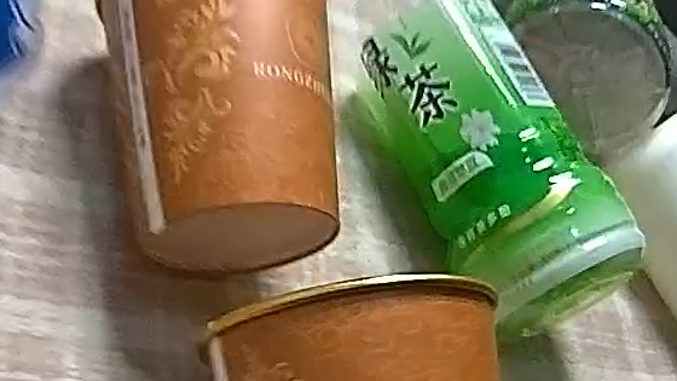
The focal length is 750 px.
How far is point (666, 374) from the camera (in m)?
0.327
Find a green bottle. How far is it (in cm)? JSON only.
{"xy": [521, 214], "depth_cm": 22.8}
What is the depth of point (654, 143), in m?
0.320
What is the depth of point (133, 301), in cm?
19.1
